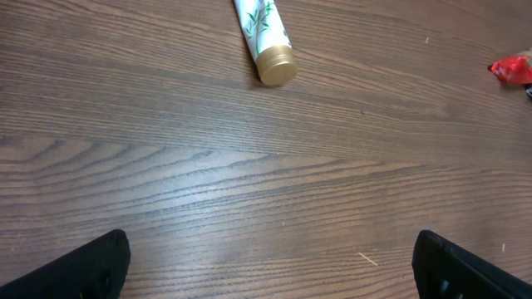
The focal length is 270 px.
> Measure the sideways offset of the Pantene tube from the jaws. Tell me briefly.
0.2 inches left, approximately.
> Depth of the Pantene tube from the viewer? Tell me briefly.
12.9 inches or so.
